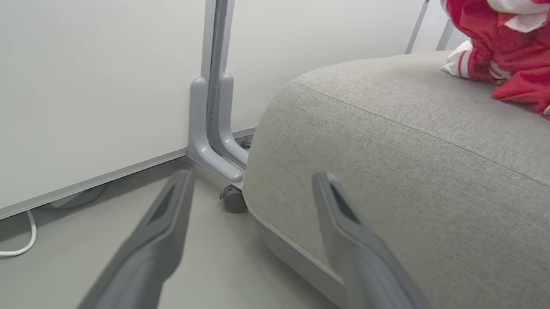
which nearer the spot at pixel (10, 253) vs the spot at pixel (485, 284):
The spot at pixel (485, 284).
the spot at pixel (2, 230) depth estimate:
21 in.
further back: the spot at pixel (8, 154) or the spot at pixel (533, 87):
The spot at pixel (8, 154).
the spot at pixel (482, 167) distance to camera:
12 in.
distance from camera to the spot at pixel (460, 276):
12 in.
